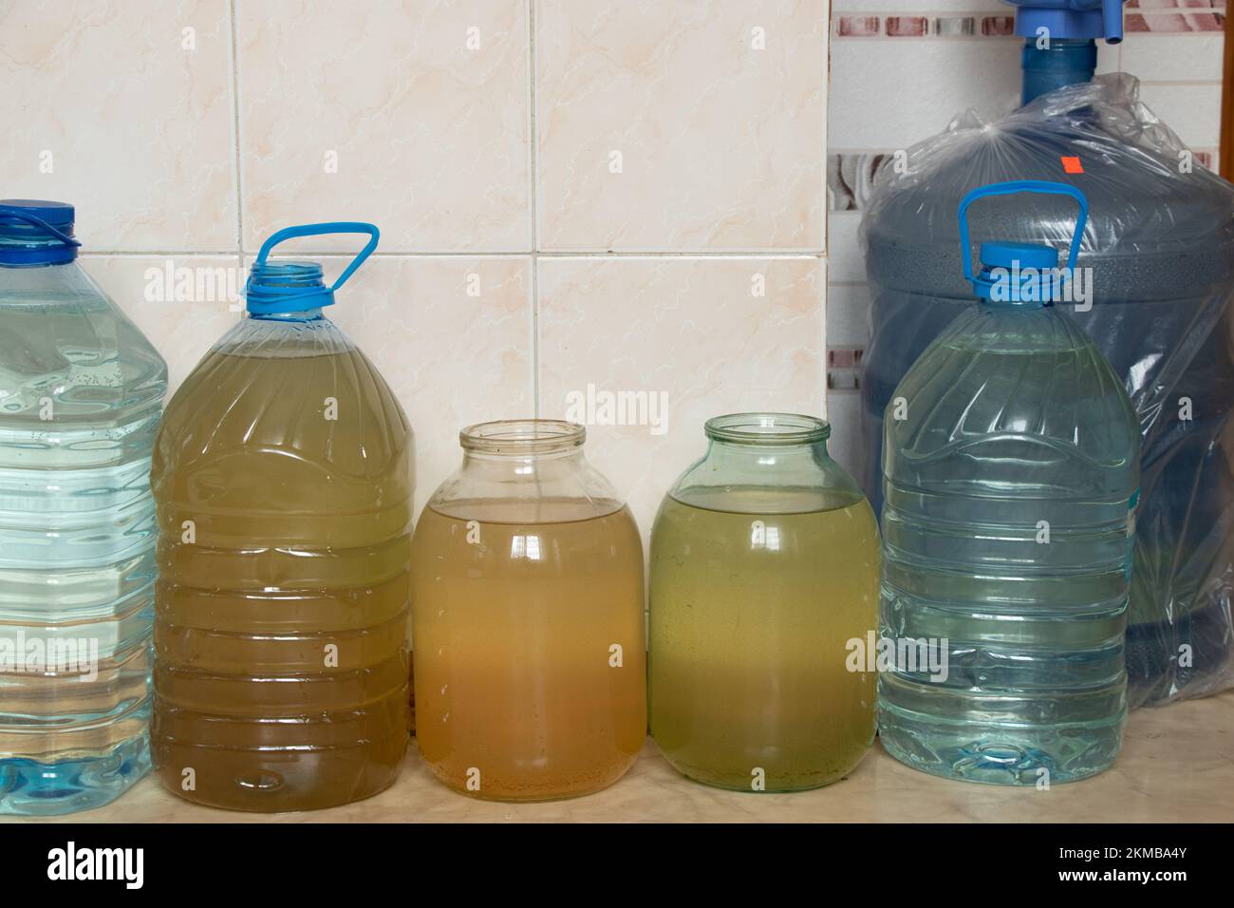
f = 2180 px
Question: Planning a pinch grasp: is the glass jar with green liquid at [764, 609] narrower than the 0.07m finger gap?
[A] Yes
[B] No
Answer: [B] No

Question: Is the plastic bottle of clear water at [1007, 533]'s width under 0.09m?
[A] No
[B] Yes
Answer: [A] No

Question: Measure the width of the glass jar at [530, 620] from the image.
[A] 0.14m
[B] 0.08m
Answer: [A] 0.14m

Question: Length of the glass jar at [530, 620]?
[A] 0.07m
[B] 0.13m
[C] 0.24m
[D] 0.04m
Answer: [C] 0.24m

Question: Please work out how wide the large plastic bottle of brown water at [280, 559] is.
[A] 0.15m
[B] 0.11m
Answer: [A] 0.15m

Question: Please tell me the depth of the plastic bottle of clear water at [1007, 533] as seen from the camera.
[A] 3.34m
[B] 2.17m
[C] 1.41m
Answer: [C] 1.41m

